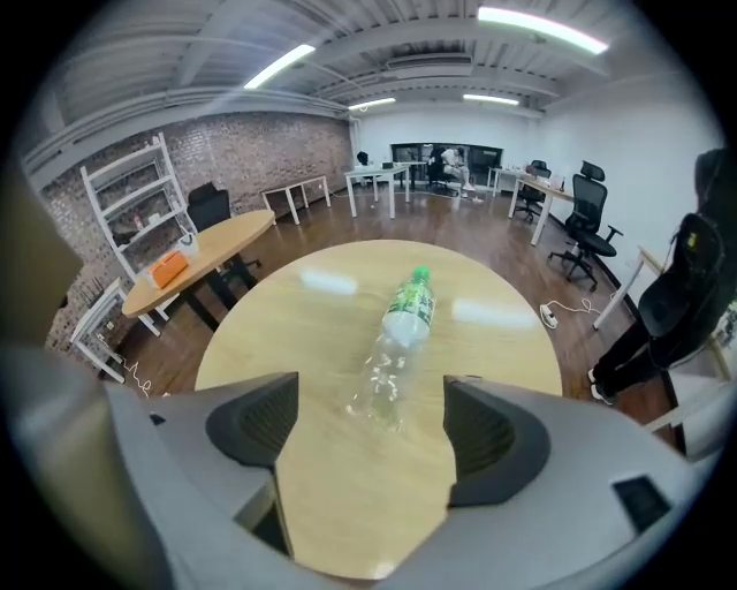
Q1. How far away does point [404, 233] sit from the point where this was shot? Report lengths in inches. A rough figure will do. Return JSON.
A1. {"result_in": 85}

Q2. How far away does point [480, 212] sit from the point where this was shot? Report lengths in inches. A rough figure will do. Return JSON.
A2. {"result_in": 105}

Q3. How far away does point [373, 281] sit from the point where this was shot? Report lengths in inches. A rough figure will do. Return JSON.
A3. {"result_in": 13}

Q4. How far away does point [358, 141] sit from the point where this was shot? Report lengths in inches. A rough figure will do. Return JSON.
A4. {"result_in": 189}

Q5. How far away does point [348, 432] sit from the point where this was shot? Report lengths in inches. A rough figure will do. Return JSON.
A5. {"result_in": 6}

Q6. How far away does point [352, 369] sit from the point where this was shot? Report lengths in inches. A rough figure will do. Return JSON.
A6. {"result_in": 8}

